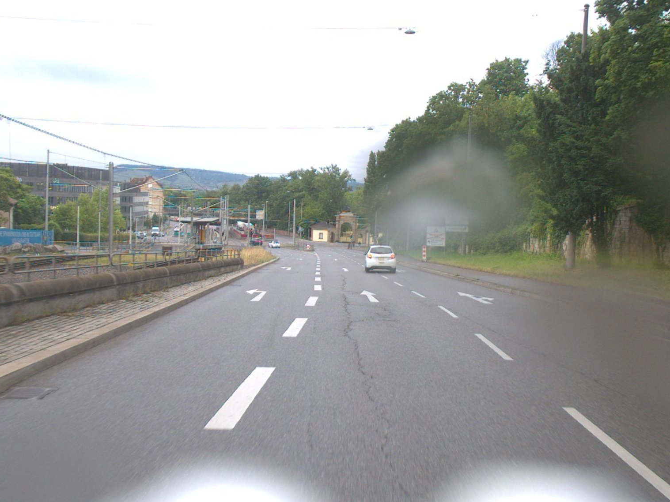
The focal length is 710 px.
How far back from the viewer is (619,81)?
2648cm

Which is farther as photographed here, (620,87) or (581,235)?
(581,235)

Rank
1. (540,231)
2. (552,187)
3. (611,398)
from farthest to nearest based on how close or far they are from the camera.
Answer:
(540,231), (552,187), (611,398)

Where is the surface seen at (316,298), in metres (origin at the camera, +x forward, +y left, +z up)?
(19.50, 0.52, -1.23)

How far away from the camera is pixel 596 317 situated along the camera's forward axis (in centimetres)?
1509

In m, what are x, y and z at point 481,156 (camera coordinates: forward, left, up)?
(64.51, -13.36, 8.21)

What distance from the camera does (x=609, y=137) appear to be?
26.3m

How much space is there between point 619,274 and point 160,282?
16817 millimetres

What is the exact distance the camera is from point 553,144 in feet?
95.6

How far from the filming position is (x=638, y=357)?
9806mm

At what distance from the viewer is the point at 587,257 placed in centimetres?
3607

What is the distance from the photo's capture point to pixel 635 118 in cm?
2564

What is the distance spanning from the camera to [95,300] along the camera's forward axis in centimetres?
1483

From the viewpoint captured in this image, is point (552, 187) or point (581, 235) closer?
point (552, 187)

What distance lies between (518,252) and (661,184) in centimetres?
1780

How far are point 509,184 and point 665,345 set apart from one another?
44.9 metres

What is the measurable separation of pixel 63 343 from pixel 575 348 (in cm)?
720

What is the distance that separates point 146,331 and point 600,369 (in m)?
7.21

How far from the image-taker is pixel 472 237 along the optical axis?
6337 cm

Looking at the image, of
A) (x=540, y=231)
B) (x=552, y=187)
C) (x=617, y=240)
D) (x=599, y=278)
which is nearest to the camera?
(x=599, y=278)

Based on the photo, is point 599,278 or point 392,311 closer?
point 392,311

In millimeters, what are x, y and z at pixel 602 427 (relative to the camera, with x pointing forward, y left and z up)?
(5982, -2280, -1437)

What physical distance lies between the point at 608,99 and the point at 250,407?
86.5ft
